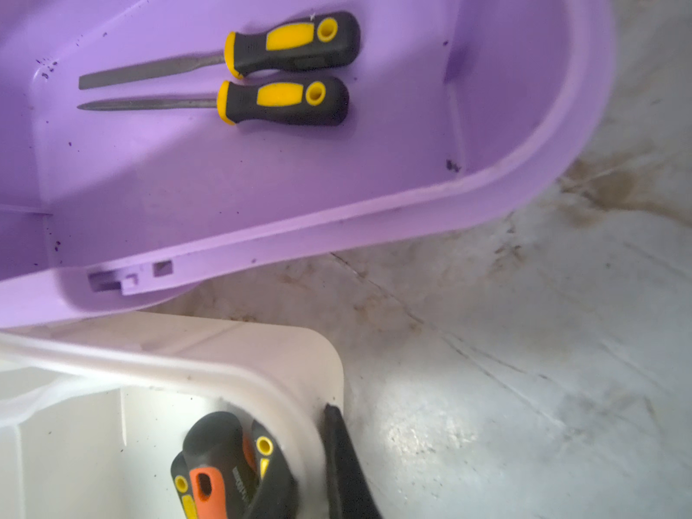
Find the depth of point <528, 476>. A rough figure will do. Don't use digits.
One hundred twenty-five millimetres.

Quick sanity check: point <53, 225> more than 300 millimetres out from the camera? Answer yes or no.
No.

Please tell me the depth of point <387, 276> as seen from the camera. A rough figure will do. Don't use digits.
One hundred thirty-two millimetres.

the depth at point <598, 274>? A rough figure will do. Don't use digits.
One hundred sixteen millimetres.

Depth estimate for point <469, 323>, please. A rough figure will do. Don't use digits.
One hundred twenty-six millimetres.

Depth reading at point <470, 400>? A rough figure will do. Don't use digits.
One hundred twenty-eight millimetres.

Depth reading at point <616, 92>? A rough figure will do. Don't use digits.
One hundred twelve millimetres.

